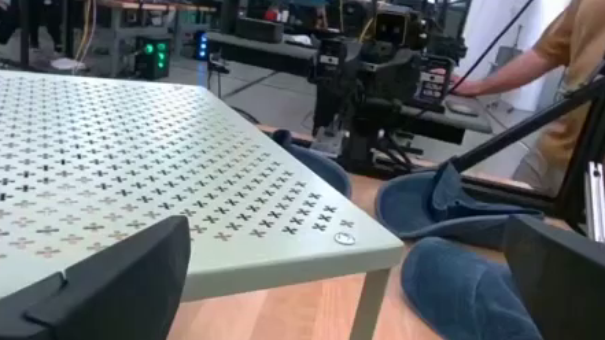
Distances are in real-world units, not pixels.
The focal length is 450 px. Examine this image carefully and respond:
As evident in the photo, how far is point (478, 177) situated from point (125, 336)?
834 mm

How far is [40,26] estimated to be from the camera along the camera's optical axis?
15.150 feet

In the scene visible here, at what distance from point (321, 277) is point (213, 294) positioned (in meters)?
0.049

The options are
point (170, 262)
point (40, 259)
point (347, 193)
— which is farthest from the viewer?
point (347, 193)

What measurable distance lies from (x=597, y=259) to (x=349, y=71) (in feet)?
1.681

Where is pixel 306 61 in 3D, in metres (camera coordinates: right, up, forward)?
(0.011, 0.285, 1.150)

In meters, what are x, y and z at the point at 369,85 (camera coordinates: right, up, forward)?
(0.096, 0.120, 0.628)

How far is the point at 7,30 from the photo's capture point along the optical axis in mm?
4307

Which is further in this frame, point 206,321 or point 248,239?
point 206,321

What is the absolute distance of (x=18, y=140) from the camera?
0.794 feet

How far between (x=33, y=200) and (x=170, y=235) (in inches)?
4.91

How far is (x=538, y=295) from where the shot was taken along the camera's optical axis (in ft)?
0.308

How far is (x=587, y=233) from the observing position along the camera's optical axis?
26.62 inches

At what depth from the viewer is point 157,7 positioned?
5.283m

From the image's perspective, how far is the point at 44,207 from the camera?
0.182m

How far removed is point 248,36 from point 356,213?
1068 mm

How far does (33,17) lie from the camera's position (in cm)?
444.7

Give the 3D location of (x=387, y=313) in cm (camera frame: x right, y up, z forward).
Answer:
(7.9, -13.2, 41.5)

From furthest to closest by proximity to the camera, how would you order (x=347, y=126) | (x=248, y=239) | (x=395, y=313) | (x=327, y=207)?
1. (x=347, y=126)
2. (x=395, y=313)
3. (x=327, y=207)
4. (x=248, y=239)

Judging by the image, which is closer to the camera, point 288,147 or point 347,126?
point 288,147

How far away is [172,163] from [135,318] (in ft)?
0.588

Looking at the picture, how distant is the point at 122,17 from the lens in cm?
507.1

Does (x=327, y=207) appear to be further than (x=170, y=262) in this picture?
Yes
